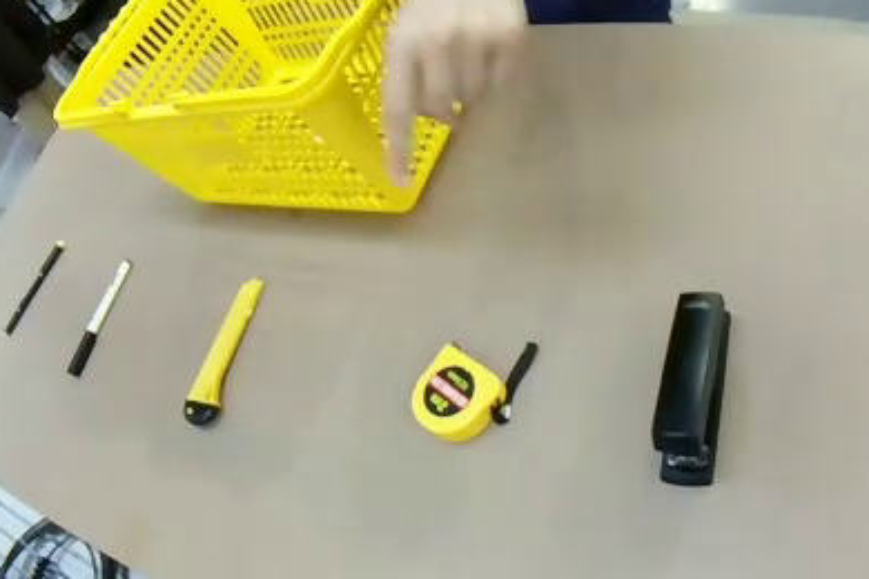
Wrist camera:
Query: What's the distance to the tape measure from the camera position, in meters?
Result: 0.485 m.
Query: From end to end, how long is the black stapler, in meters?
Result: 0.102 m.
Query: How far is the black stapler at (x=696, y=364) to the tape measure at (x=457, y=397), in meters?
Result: 0.149 m.
